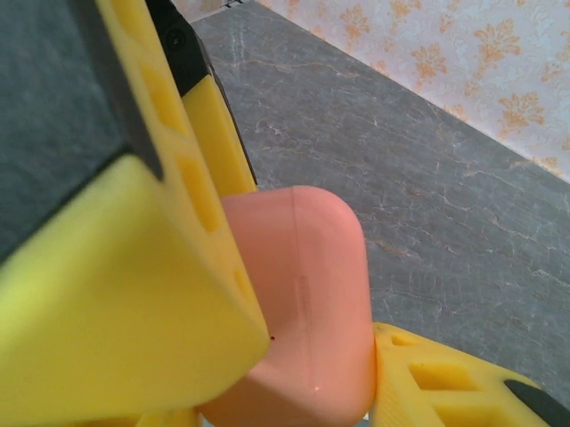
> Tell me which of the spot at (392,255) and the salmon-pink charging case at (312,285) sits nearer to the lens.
The nearer one is the salmon-pink charging case at (312,285).
